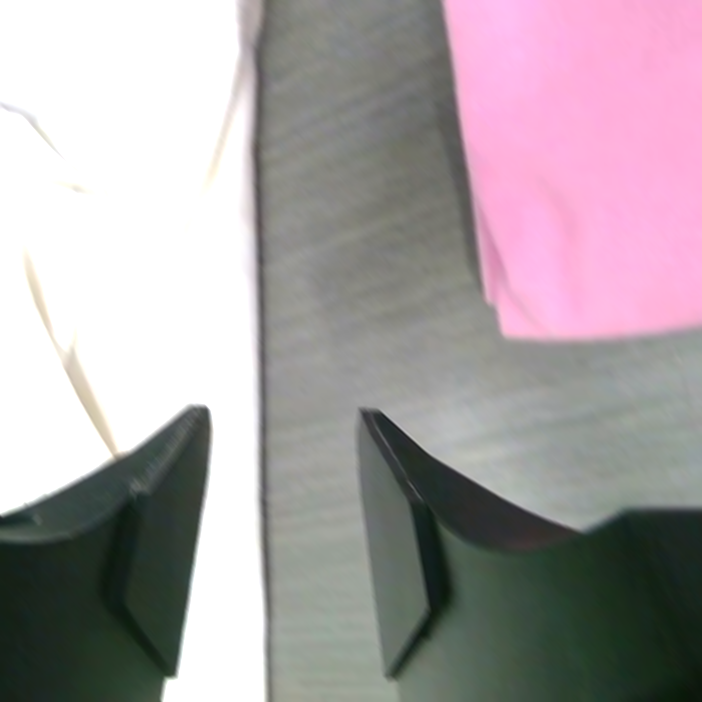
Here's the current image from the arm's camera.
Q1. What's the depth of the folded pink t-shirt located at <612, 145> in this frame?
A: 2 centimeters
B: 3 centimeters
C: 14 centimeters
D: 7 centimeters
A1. C

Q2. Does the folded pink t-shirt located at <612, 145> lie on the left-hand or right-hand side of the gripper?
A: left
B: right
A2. B

